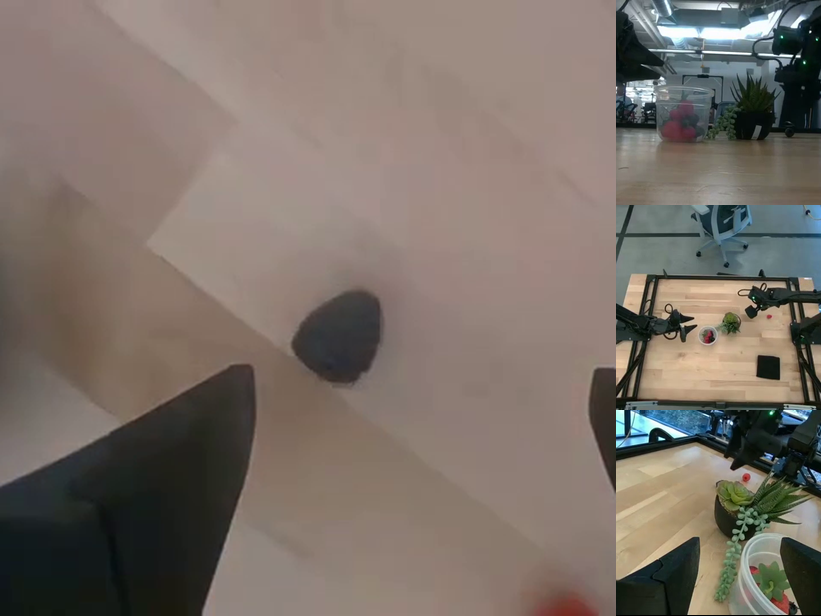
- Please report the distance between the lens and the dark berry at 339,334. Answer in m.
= 0.159
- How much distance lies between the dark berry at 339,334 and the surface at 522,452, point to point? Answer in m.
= 0.070
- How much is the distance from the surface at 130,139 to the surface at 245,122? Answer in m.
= 0.036
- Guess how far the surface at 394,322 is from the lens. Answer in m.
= 0.171
